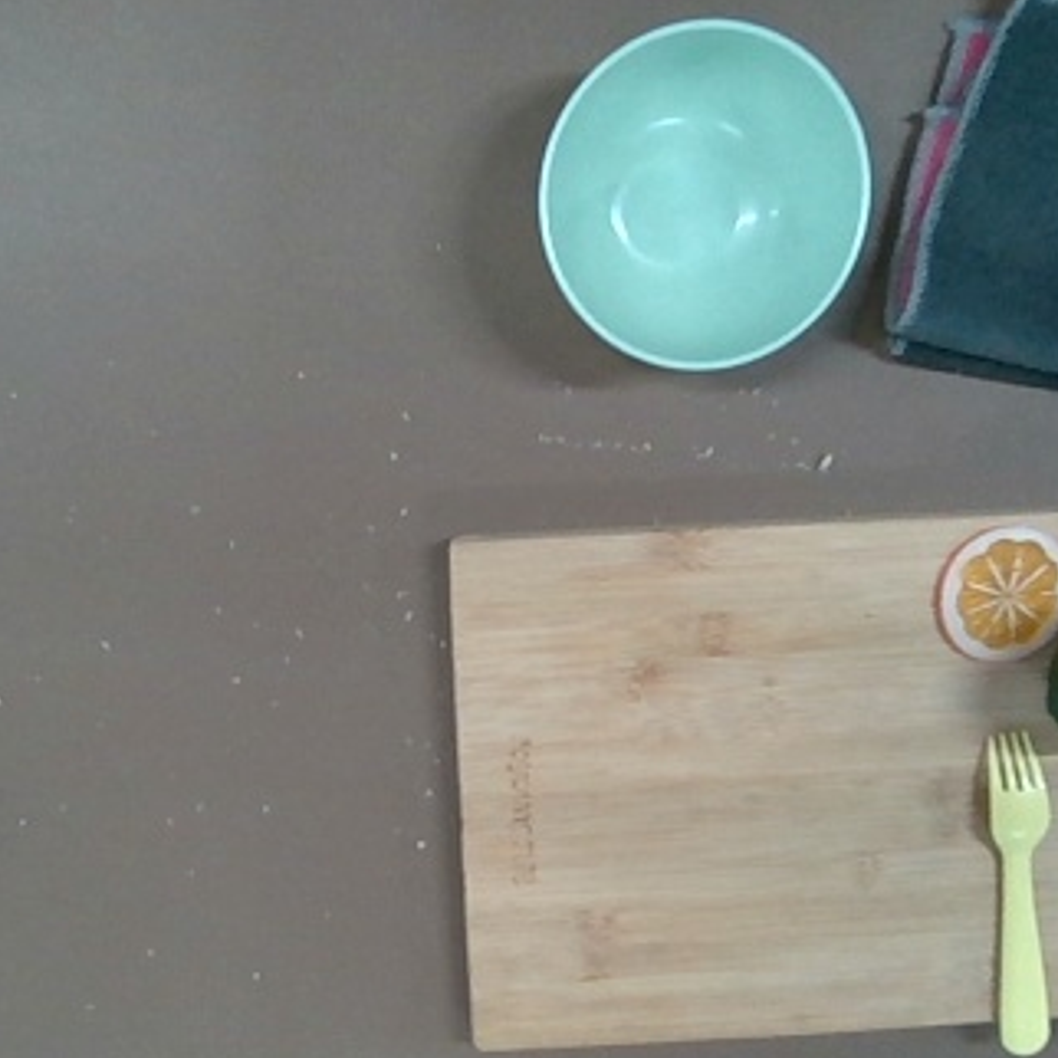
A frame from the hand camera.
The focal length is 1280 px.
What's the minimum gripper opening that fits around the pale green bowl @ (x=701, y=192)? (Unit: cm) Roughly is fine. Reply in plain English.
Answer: Just about 12 centimeters.
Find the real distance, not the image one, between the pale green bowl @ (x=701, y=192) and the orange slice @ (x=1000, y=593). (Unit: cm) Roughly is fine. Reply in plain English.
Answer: Estimated: 21 centimeters.
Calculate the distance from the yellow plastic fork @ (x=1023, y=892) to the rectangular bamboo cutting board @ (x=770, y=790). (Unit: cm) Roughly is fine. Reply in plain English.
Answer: About 13 centimeters, straight-line.
